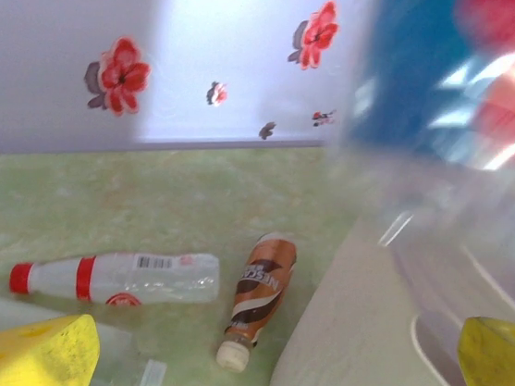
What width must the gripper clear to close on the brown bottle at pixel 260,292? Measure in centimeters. approx. 4.9 cm
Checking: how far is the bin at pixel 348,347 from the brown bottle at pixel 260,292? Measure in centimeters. approx. 18.7 cm
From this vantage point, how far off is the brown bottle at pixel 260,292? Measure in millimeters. approx. 403 mm
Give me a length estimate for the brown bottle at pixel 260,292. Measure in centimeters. approx. 16.1 cm
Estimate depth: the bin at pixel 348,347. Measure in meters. approx. 0.227 m
